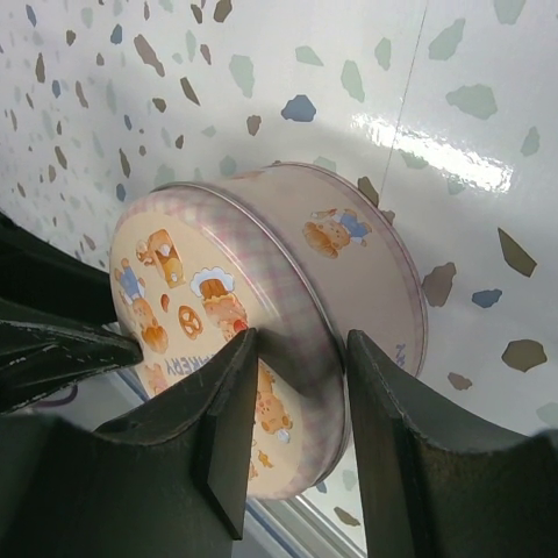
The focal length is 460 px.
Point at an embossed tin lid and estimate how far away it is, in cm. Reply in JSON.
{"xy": [200, 276], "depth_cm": 15.7}
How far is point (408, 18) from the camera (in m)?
0.151
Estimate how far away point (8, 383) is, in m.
0.211
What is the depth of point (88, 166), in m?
0.350
